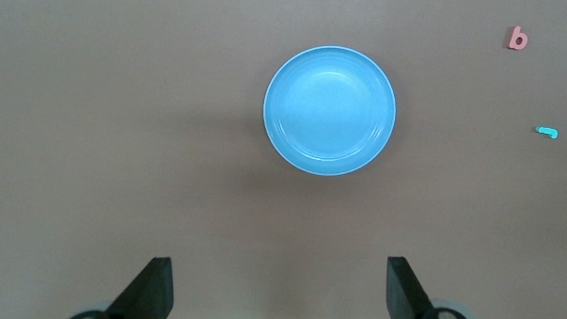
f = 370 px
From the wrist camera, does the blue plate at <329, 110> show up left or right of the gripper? right
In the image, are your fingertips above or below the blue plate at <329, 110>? below
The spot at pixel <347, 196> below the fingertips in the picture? no
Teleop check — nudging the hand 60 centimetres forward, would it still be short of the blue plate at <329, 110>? no
